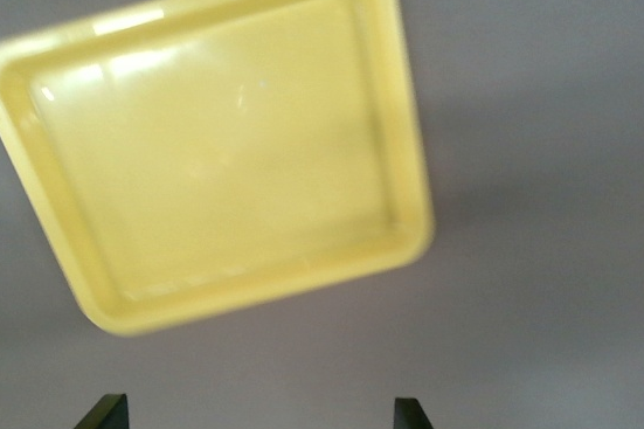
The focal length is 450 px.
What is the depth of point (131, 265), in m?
0.440
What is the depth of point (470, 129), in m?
0.412
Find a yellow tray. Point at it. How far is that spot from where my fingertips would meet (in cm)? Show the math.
Where the fingertips would meet: pixel (265, 406), depth ≈ 16.4 cm
Yellow tray: pixel (213, 145), depth ≈ 40.5 cm
Ahead = object depth − fingertip depth = 40.5 − 16.4 = 24.1 cm
Right of the fingertips ≈ -6.2 cm
Down from the fingertips ≈ -14.6 cm
Straight-line distance = √(ahead² + right² + down²) = √(24.1² + (-6.2)² + (-14.6)²) = 28.9 cm
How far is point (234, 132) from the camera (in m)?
0.402
